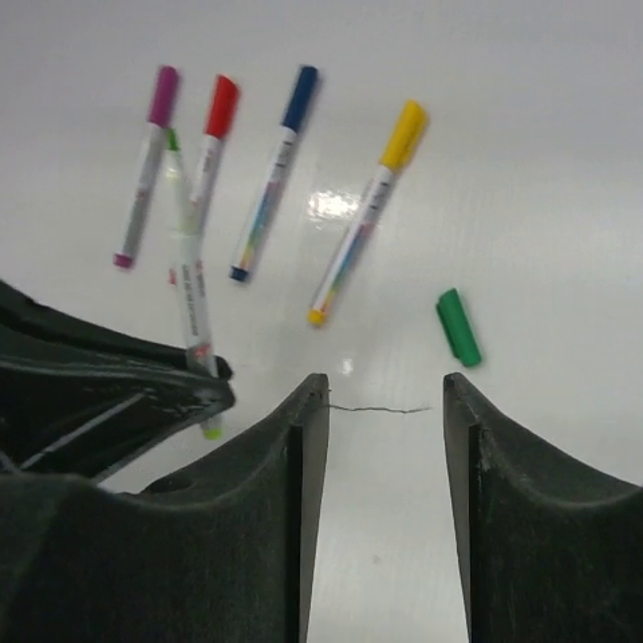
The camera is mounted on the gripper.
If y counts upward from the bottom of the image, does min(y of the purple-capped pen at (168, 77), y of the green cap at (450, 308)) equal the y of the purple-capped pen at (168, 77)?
No
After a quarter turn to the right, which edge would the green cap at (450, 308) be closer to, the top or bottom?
Bottom
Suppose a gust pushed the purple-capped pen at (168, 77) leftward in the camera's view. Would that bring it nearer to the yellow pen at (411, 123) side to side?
No
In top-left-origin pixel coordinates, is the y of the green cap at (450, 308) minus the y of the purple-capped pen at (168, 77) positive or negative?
Positive
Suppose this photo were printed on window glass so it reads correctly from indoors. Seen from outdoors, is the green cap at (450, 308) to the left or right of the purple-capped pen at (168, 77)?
Left
